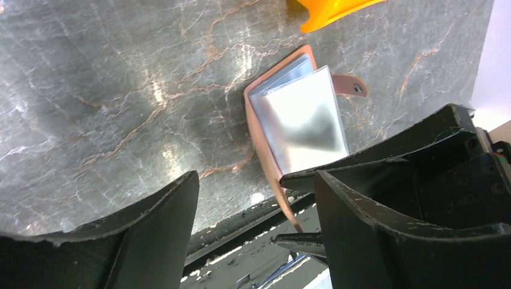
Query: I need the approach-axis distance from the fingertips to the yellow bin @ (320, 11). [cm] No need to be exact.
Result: around 10 cm
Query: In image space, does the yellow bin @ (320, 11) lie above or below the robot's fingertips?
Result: above
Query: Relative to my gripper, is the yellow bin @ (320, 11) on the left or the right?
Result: right
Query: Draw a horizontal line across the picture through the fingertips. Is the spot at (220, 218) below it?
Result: yes
